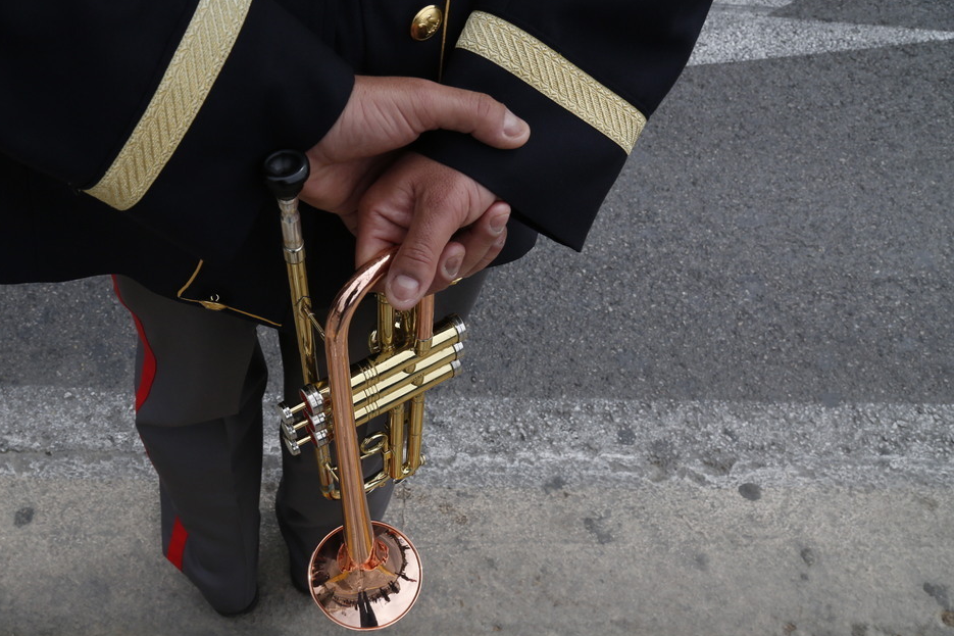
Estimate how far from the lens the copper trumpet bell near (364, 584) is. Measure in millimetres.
The camera is 1412 mm from the copper trumpet bell near (364, 584).
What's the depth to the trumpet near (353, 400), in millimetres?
Maybe 1139 mm.
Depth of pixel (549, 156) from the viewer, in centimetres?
That's 106.3 cm.
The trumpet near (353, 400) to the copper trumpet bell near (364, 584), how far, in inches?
13.8 in
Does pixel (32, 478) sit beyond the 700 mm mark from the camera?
Yes.
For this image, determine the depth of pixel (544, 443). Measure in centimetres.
Approximately 182.5 cm.
